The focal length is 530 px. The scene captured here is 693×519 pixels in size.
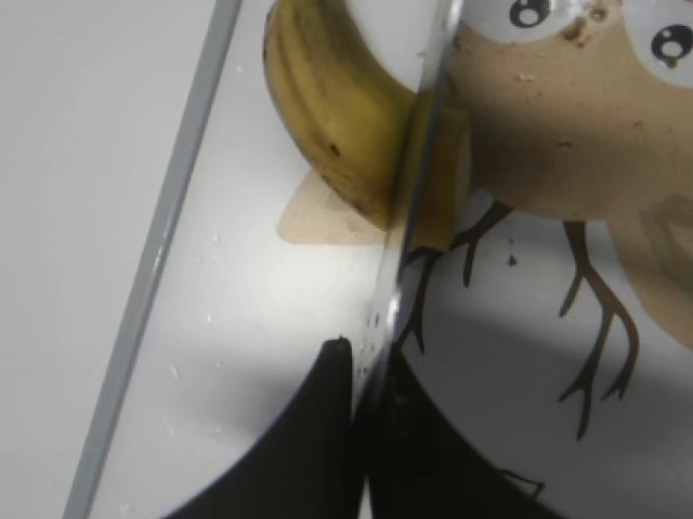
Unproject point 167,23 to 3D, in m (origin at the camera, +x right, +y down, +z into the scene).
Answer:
(-0.054, -0.065, 0.159)

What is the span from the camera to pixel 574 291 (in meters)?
0.140

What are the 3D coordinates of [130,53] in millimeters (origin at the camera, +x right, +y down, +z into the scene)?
(-66, -57, 161)

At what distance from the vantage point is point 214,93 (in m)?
0.153

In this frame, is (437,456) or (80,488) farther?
(80,488)

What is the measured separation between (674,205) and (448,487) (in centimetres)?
10.6

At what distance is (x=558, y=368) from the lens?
141 millimetres

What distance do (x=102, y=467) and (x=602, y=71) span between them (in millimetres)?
179

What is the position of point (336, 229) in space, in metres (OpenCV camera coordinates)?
(-0.004, -0.004, 0.149)

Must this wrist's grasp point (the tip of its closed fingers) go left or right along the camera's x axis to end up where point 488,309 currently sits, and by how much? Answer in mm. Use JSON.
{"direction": "right", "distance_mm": 35}

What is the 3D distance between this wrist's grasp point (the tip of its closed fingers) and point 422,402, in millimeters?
31

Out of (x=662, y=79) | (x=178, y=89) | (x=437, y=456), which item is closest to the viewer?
(x=437, y=456)

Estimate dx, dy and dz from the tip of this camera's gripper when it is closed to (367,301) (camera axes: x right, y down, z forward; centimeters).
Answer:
(0.3, -1.6, 2.8)

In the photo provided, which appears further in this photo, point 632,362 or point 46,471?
point 46,471

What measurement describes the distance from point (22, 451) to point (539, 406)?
6.16 inches

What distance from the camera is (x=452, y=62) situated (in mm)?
141

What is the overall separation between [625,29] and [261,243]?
11.1cm

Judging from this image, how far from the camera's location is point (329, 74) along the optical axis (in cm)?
12.3

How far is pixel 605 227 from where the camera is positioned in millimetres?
138

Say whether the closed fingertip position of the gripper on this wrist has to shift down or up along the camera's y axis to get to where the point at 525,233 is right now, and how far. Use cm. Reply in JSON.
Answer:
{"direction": "up", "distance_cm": 3.5}

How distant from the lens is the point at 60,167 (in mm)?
164

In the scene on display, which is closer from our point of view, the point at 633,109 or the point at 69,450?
the point at 633,109

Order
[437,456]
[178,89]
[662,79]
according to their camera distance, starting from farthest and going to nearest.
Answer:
[178,89]
[662,79]
[437,456]

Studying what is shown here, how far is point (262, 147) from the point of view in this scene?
0.151 meters

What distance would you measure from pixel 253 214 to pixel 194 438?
0.221ft

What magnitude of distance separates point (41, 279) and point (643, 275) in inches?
6.81

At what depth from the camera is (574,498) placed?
14.1 centimetres
